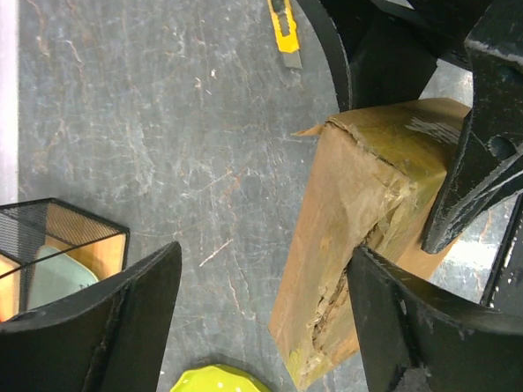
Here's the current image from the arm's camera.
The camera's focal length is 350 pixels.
Work out how far the box @ [354, 219] is from the camera's viewpoint. In inches, please.
5.4
Depth comparison between pixel [436, 348] and the yellow utility knife @ [283, 20]: which is farther?
yellow utility knife @ [283, 20]
Okay, how far behind pixel [329, 31] does pixel [51, 262] sit in inches?
15.7
Camera-wise, pixel [118, 282] or pixel [24, 168], which is closer?
pixel [118, 282]
I want to know how far pixel [355, 137] is from the camera. In inches, please.
5.4
How far away does pixel [279, 165] sit from the point where this was shot in inches?
16.3
Pixel [279, 165] to the box @ [354, 219], how far in inches?
11.1
